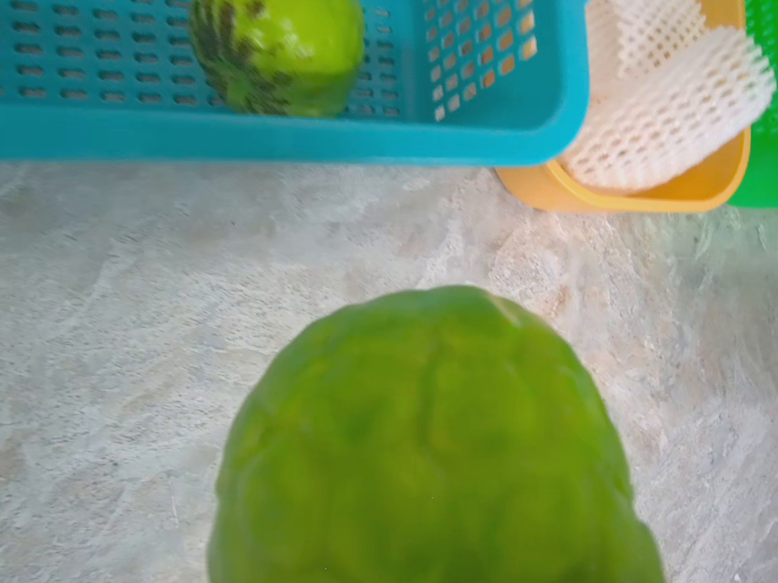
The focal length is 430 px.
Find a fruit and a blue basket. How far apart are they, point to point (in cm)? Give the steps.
Fruit: pixel (275, 22), depth ≈ 16.2 cm
Blue basket: pixel (18, 49), depth ≈ 18.8 cm
Offset across the image ≈ 12.2 cm
Depth offset = 18.8 - 16.2 = 2.6 cm
Distance = sqrt(offset across the image^2 + depth offset^2) = sqrt(12.2^2 + 2.6^2) = 12.5 cm
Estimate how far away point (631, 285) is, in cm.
30.9
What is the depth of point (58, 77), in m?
0.191
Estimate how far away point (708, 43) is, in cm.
21.5
